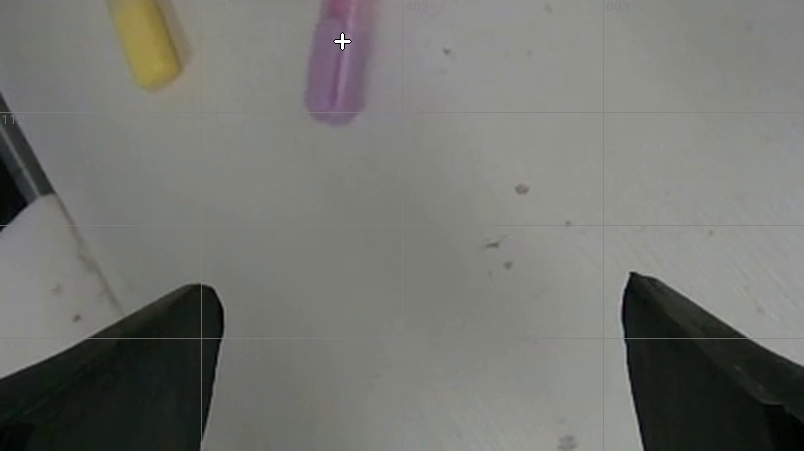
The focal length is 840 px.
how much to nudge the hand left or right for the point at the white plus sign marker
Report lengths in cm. Left 4.2 cm.
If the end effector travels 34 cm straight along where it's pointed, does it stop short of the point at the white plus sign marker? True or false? False.
